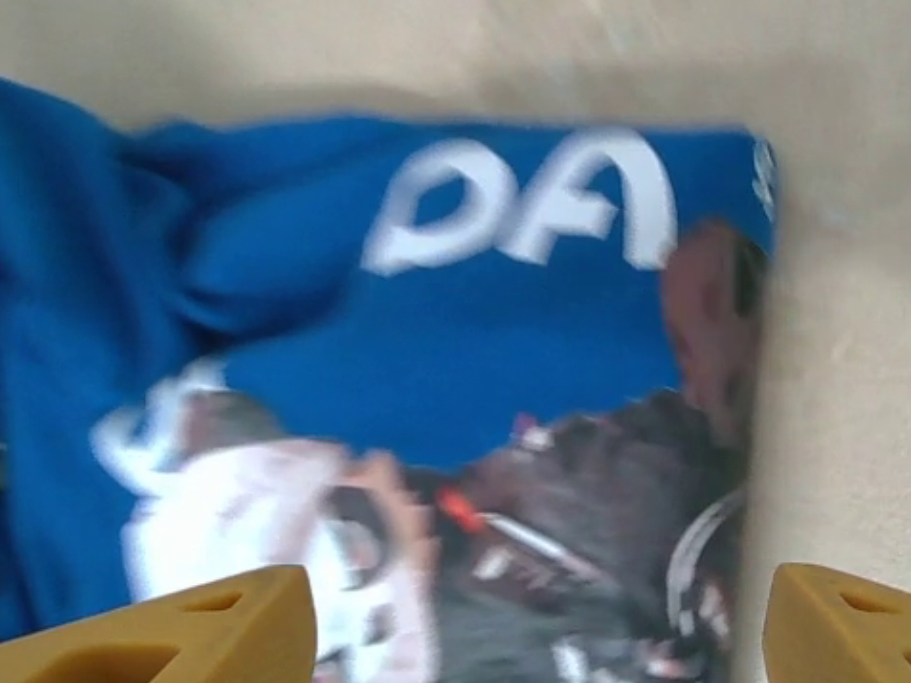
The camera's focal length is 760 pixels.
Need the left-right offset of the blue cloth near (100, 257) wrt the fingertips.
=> 11.1cm to the left
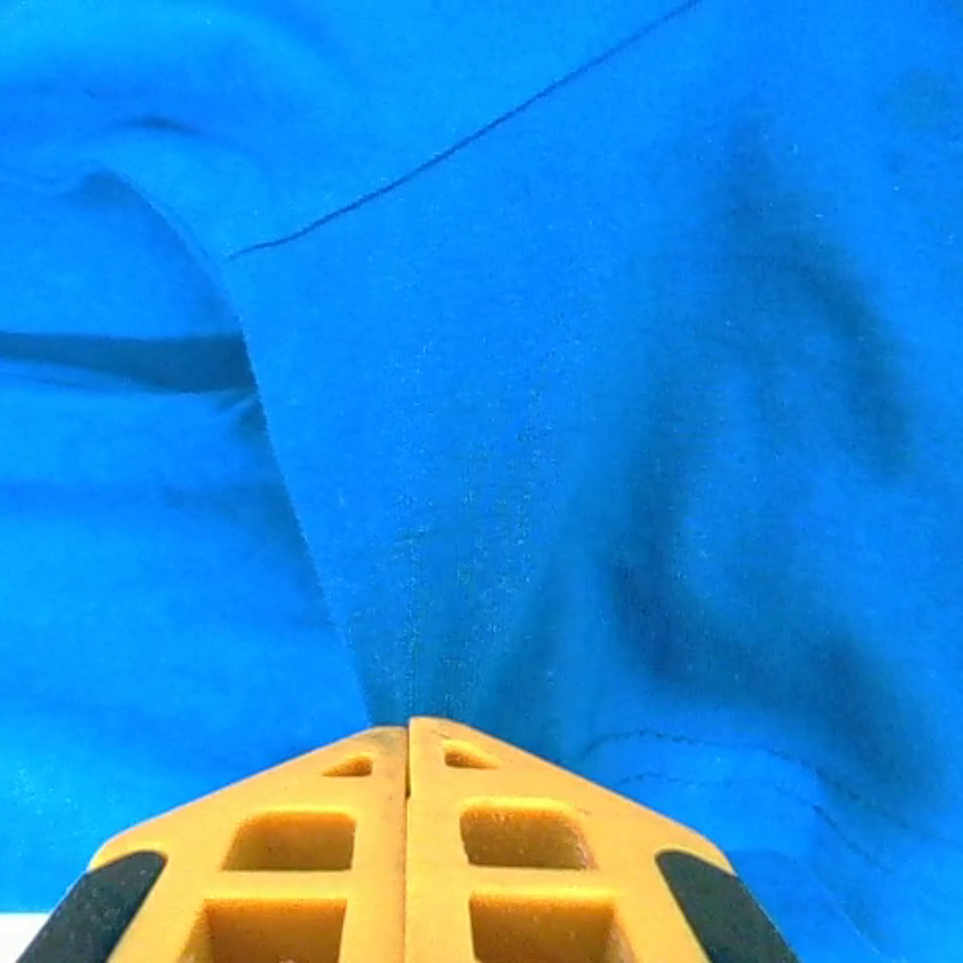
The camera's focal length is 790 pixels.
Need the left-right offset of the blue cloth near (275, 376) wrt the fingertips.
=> 2.2cm to the left
